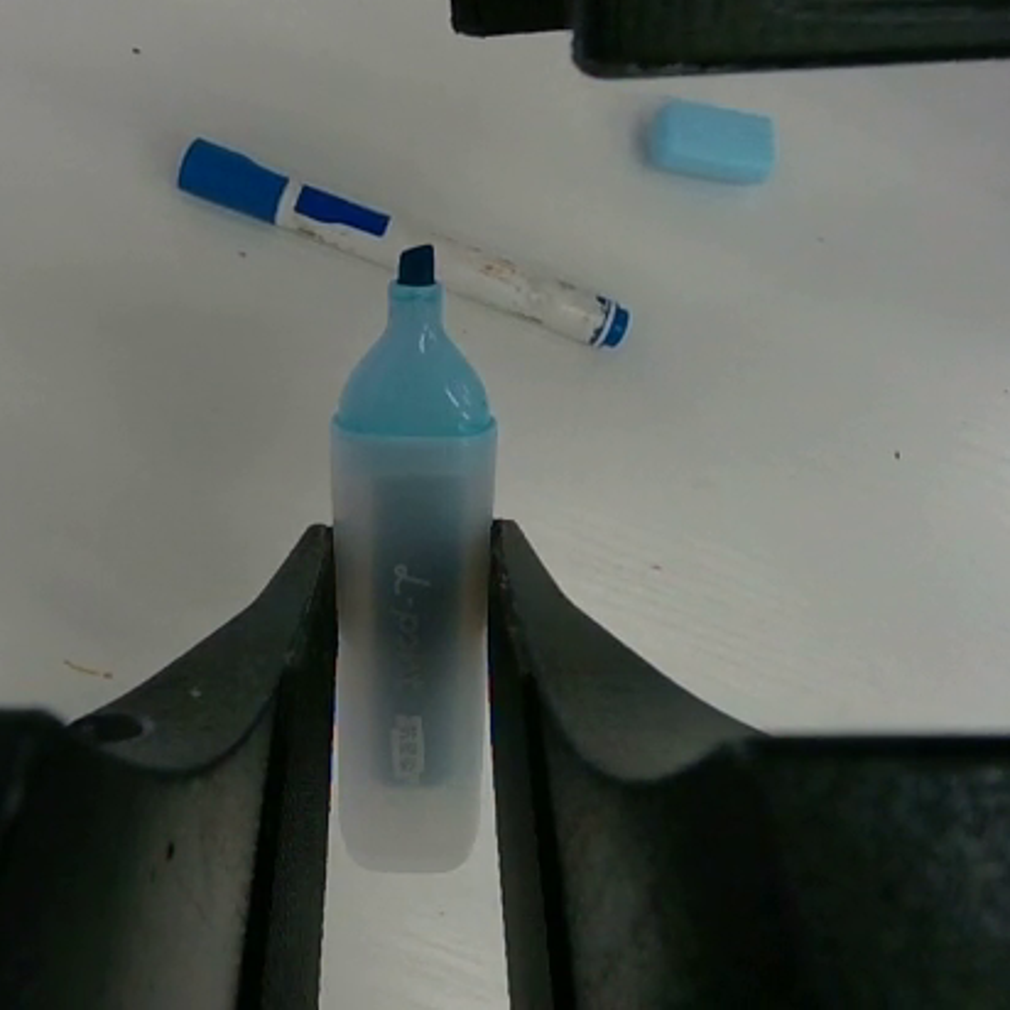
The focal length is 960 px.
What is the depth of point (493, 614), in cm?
12.2
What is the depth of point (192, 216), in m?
0.293
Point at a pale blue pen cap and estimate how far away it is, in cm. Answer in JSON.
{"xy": [709, 143], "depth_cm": 31.9}
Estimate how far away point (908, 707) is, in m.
0.299
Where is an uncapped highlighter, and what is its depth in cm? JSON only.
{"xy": [410, 569], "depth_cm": 13.7}
